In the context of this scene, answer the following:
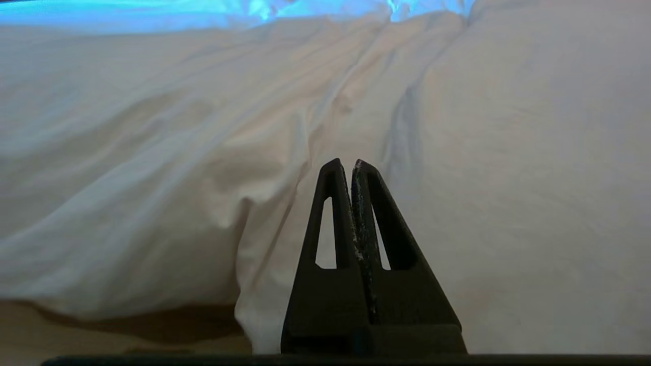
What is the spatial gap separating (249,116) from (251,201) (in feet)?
0.317

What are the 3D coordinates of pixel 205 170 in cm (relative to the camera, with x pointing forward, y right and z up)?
(34.4, -12.9, 1.2)

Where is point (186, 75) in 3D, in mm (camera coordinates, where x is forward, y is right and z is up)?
(441, -190, 143)

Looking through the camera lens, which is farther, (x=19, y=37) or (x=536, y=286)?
(x=19, y=37)

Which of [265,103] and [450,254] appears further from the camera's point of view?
[265,103]

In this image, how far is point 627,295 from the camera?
0.257 meters

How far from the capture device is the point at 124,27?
67.0cm

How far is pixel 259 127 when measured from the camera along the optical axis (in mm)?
362

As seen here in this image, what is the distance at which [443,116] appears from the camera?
328mm

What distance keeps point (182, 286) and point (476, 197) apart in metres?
0.376

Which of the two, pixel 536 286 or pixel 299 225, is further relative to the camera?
pixel 299 225

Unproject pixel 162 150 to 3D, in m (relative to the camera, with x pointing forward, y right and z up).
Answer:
(0.384, -0.194, 0.037)

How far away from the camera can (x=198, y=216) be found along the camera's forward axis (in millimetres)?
355

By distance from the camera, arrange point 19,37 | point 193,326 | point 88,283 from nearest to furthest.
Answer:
point 88,283, point 19,37, point 193,326

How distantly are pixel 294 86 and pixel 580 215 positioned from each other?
32.6cm

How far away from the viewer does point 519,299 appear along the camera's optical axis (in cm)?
26.6

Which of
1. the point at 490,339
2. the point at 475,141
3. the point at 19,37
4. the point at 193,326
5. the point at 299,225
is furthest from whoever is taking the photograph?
the point at 193,326

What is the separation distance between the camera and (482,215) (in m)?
0.292

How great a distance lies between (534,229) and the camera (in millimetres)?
283

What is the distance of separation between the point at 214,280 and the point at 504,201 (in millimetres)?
358

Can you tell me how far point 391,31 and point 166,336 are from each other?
0.790 m

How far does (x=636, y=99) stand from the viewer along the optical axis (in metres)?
0.329

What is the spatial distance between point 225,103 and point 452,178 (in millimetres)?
281
